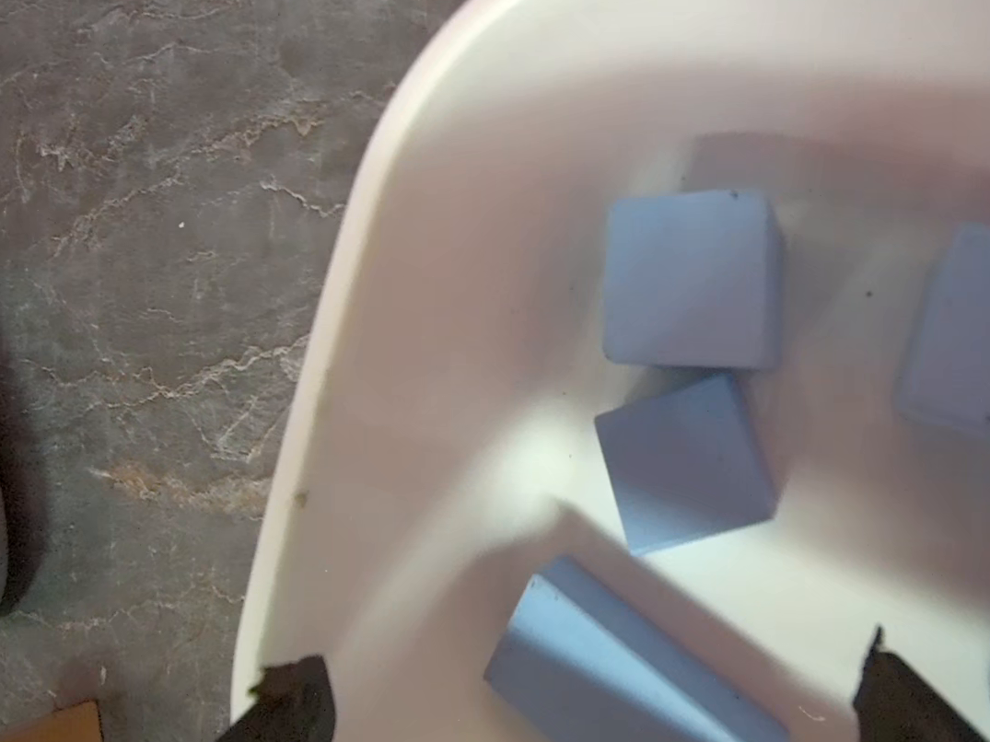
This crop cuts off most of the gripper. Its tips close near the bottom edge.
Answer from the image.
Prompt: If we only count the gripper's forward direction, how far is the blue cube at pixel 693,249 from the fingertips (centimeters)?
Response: 4.6 cm

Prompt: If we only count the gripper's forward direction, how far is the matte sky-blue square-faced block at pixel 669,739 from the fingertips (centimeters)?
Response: 1.6 cm

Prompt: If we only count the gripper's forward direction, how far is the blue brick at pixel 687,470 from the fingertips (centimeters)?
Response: 4.0 cm

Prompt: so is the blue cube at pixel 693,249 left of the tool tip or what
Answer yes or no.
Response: no

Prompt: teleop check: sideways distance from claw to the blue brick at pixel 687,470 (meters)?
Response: 0.019 m right

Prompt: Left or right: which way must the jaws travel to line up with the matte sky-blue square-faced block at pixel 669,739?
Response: right

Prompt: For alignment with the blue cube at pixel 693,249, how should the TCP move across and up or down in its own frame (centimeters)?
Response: 1.8 cm right, then 5.2 cm up

